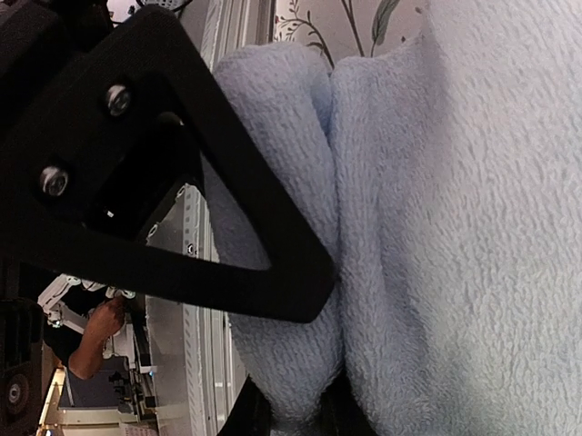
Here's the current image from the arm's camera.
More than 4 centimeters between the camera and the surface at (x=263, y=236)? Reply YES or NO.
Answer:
YES
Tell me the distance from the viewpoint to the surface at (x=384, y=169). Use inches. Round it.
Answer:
about 3 inches
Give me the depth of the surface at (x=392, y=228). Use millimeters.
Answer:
about 71 millimeters
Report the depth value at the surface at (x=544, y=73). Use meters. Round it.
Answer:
about 0.04 meters
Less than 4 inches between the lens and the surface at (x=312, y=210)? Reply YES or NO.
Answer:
YES
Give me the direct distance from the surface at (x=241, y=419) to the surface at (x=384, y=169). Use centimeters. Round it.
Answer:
about 7 centimeters
